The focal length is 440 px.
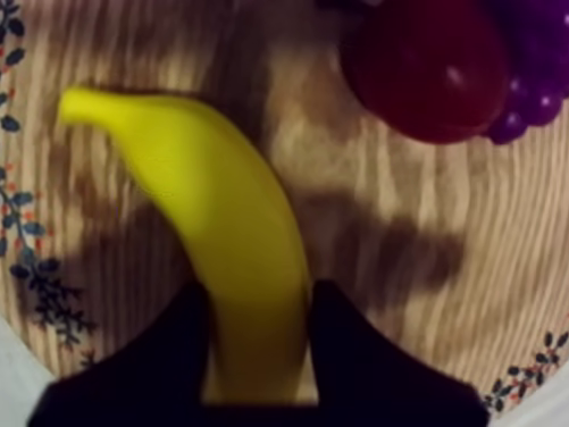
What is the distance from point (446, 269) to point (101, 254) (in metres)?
0.125

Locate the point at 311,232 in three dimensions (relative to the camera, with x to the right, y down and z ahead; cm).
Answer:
(0.9, 0.6, 15.1)

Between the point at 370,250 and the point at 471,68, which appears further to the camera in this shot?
the point at 370,250

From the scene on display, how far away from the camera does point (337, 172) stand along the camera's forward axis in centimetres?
14.9

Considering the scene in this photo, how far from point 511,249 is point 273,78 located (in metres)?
0.115

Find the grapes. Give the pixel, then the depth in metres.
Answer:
[563,58], 0.112 metres

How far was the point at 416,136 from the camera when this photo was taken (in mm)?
127

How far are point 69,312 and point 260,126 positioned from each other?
91mm

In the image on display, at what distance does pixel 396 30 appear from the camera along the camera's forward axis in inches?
4.18

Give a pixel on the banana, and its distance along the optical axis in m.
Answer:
(210, 193), 0.114 m

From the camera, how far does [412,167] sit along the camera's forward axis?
0.498 ft

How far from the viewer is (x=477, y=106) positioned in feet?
0.353

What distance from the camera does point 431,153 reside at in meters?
0.152

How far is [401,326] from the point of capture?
0.534 ft

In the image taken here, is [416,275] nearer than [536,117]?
No

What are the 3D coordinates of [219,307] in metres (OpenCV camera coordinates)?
(-0.018, 0.026, 0.120)

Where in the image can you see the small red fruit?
(428,69)

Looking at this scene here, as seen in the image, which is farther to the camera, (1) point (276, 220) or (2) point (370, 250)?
(2) point (370, 250)

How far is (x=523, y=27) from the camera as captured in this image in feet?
0.366

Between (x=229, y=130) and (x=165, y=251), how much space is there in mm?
49
